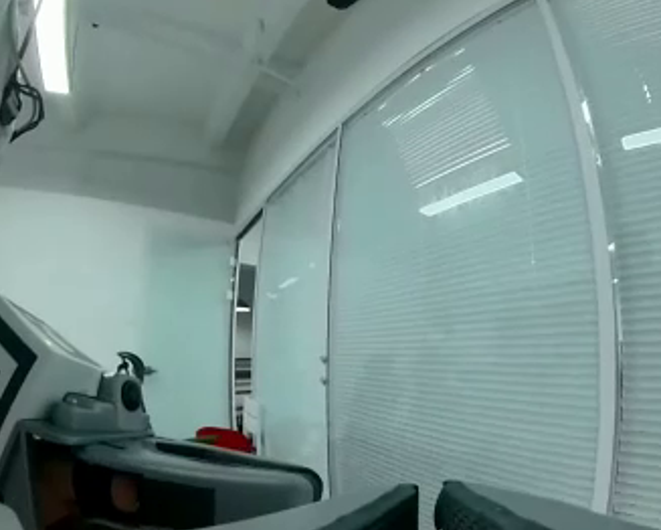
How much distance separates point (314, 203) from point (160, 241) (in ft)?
6.327

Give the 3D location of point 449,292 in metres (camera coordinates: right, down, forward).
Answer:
(0.322, 0.068, 0.791)

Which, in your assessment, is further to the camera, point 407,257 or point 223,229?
point 223,229

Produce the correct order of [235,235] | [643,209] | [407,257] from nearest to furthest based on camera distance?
[643,209] < [407,257] < [235,235]

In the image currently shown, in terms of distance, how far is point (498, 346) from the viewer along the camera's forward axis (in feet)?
2.049

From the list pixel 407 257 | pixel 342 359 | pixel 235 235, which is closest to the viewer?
pixel 407 257

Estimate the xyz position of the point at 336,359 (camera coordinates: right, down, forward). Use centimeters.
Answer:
(1.4, 37.7, 121.5)

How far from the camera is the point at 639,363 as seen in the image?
13.73 inches

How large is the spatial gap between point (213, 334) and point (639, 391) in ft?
10.204

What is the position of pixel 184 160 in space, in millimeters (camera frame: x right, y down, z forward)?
(-1497, -1073, 3186)

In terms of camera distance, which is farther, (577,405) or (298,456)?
(298,456)

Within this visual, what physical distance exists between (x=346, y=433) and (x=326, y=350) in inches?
14.09

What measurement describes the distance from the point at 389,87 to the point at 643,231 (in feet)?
3.872

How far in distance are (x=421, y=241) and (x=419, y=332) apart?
0.932 ft

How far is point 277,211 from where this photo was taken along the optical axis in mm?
2167

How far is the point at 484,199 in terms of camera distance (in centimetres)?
75.3

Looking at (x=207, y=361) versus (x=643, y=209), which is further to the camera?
(x=207, y=361)

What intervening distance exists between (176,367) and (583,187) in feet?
10.171

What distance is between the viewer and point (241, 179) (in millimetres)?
3346

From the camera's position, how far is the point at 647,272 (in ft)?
1.228

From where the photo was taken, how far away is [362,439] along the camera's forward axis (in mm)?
995

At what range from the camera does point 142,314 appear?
104.65 inches

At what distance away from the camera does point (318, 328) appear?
1378 millimetres
